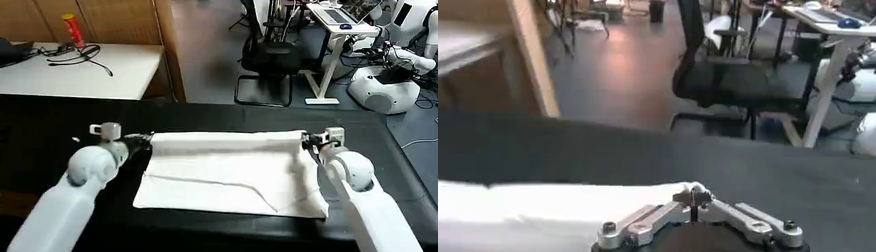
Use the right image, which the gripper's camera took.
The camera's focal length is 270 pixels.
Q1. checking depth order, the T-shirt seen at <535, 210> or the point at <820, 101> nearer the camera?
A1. The T-shirt seen at <535, 210>.

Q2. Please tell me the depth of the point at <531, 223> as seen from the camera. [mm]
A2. ~292 mm.

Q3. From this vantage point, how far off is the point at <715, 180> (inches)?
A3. ~14.0 in.

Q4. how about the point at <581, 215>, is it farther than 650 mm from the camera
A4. No.

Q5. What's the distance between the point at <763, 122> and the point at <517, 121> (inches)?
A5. ~78.8 in.

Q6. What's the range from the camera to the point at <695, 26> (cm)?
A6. ~147.3 cm.

